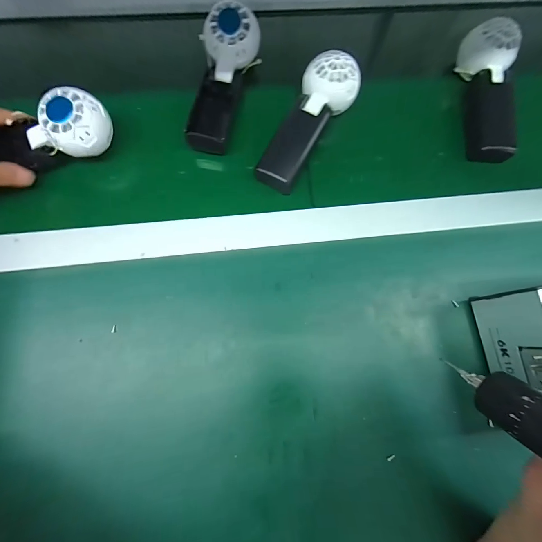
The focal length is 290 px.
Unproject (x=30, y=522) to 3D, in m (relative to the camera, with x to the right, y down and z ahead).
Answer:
(-0.222, 0.232, 0.266)

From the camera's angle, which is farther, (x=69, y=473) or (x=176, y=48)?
(x=176, y=48)

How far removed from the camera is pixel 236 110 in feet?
1.140

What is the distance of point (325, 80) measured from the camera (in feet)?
1.043

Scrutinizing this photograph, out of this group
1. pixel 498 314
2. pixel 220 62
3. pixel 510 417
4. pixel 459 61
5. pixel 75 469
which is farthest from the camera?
pixel 459 61

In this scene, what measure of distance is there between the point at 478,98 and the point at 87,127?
0.454m

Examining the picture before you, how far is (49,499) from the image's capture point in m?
0.281

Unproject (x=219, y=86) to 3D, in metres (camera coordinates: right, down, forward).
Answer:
(-0.062, -0.221, 0.344)

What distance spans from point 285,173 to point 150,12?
0.336 metres

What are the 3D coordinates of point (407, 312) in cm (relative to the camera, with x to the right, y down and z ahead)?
(14.7, 4.5, 30.9)

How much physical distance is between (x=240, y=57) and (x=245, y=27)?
0.092 ft

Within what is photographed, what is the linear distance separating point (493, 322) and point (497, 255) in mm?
90

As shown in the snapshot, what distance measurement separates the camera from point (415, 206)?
1.350 ft

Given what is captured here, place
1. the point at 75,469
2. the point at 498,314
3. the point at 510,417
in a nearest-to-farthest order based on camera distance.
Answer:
the point at 510,417
the point at 498,314
the point at 75,469

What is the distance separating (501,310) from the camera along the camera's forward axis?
0.268 m

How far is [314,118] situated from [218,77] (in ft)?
0.421

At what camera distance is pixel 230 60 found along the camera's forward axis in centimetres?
33.7

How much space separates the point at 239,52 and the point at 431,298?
1.156 ft

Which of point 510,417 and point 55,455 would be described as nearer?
point 510,417

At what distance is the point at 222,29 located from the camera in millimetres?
320

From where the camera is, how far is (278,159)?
0.321 m

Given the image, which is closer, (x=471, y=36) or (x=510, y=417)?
(x=510, y=417)

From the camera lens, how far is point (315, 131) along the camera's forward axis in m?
0.317
